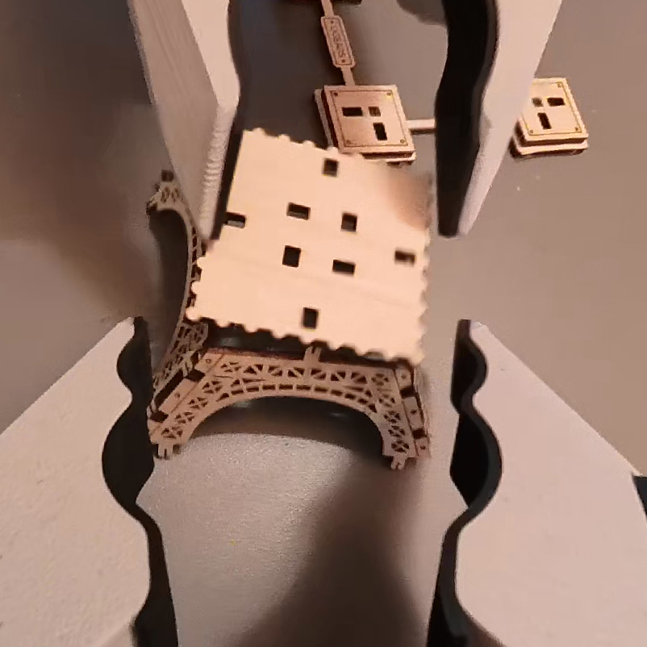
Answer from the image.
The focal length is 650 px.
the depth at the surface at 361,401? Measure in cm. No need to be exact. 14 cm
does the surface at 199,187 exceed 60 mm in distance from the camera yes
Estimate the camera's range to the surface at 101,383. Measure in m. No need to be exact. 0.11 m
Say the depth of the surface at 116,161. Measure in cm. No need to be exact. 17 cm
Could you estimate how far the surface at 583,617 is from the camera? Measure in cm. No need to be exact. 7 cm
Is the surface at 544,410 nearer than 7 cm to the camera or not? no
